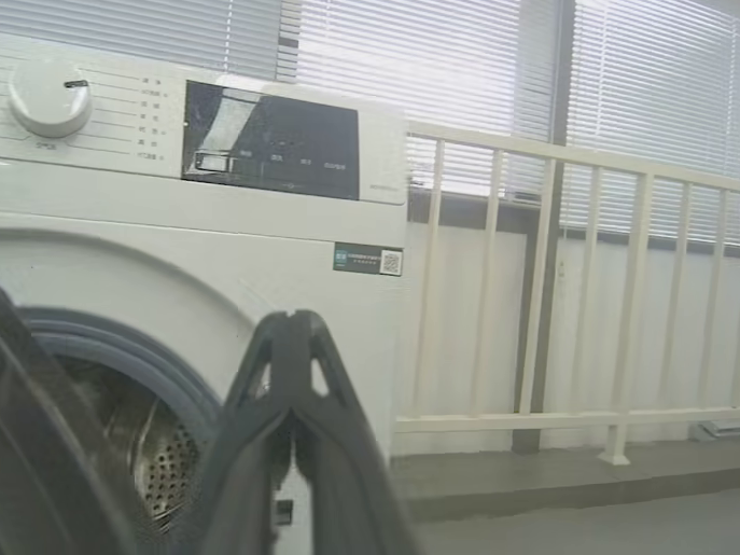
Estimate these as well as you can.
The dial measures 6 cm across.
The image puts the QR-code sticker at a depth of 45 cm.
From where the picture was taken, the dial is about 37 cm away.
